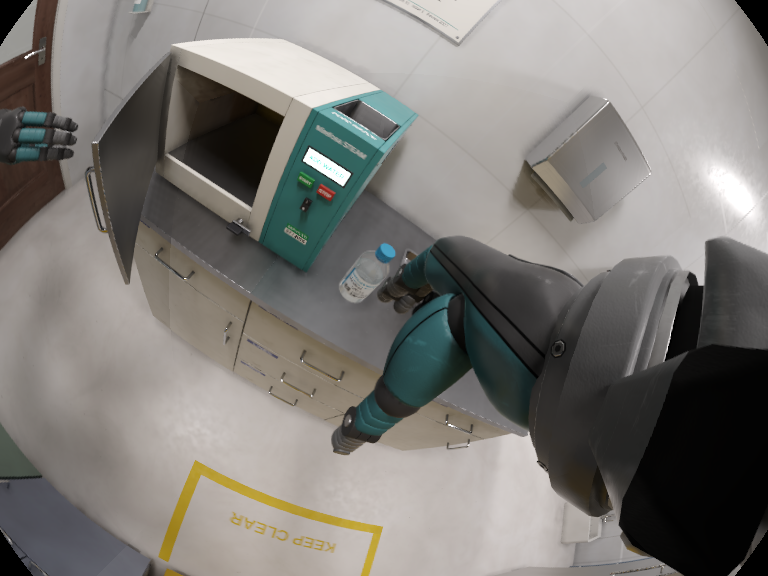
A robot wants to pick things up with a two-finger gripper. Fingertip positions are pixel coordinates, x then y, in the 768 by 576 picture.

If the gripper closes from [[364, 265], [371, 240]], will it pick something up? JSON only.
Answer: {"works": false, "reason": "slips"}

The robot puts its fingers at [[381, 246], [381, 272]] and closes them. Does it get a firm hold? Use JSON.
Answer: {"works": true}

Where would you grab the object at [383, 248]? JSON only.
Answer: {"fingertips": [[370, 249], [390, 267]]}

